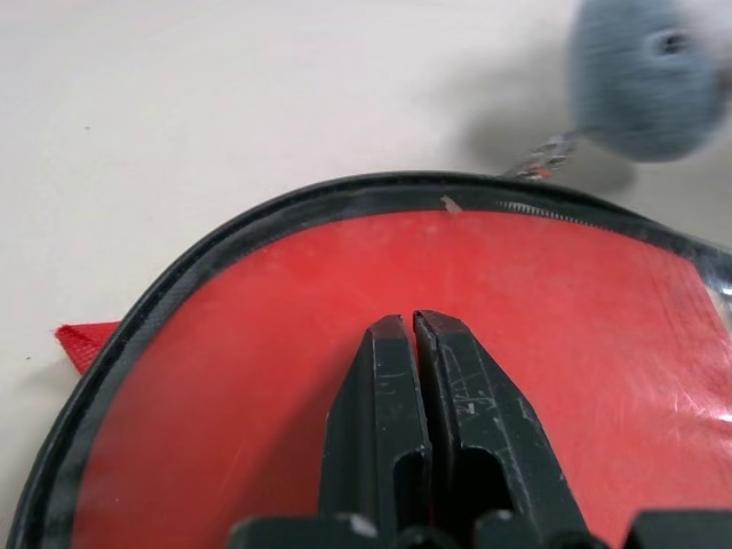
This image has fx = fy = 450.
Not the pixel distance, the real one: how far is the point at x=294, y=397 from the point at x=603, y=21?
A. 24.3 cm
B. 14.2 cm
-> B
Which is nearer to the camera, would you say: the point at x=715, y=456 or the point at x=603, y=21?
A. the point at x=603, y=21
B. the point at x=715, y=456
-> B
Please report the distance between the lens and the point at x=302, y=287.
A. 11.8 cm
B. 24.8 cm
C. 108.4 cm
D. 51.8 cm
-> A
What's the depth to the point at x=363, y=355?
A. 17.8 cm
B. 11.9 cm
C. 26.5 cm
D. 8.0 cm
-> D
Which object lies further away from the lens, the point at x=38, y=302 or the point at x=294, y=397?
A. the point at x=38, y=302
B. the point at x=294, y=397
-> A
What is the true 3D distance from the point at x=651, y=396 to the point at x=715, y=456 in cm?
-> 1.8 cm
